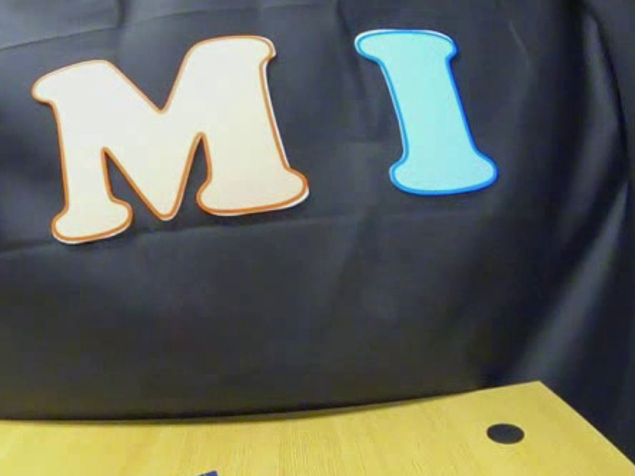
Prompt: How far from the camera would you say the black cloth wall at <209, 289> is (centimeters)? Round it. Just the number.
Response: 67

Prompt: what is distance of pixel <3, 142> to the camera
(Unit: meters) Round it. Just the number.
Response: 0.58

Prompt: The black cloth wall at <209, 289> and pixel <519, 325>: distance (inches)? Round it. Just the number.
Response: 22

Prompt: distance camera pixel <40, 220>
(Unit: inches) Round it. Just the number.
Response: 24

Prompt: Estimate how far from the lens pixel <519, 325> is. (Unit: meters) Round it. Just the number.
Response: 0.80

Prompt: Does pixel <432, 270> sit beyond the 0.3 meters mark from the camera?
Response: Yep

